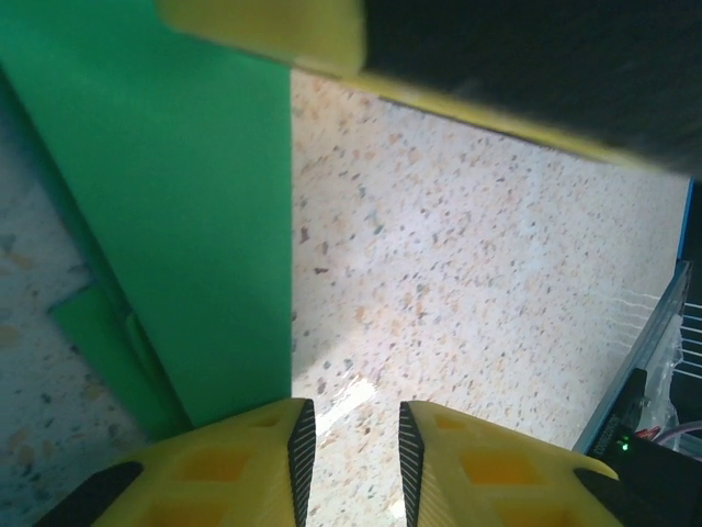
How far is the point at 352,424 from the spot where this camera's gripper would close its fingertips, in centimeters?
2.9

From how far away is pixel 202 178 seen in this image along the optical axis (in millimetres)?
73

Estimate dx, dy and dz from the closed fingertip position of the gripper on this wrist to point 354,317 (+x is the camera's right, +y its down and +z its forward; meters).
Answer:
(0.000, -0.020, 0.019)

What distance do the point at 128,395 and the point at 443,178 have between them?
0.10 meters

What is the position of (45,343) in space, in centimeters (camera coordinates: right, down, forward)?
(-4.6, 1.2, 6.4)

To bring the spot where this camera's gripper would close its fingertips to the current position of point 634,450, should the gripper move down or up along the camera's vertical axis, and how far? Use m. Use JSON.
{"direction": "down", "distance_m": 0.116}

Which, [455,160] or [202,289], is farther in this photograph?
[455,160]

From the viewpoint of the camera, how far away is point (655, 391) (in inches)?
20.82

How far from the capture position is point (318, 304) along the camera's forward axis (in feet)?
0.33

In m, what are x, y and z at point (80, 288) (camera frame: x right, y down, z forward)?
(-0.042, 0.004, 0.066)

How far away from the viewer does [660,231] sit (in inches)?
14.78

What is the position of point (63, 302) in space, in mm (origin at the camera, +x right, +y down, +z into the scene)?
(-44, 6, 64)

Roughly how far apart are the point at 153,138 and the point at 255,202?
21mm

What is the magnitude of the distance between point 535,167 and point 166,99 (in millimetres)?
148

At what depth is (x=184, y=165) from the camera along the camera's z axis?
0.229 ft

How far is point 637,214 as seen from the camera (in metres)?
0.30

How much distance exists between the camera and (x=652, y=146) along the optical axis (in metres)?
0.03

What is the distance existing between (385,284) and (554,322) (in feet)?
0.47

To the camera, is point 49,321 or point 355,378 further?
point 355,378

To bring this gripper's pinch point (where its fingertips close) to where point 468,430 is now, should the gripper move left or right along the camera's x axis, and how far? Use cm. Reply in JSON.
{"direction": "right", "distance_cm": 1.9}

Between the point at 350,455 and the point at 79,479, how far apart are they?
0.232 ft

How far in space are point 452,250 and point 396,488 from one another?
0.268ft

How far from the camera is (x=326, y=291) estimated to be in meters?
0.10

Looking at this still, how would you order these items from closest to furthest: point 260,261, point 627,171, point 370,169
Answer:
point 260,261 < point 370,169 < point 627,171

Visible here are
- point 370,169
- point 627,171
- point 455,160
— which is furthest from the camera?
point 627,171

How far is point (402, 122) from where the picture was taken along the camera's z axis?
110 mm

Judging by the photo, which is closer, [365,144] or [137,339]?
[137,339]
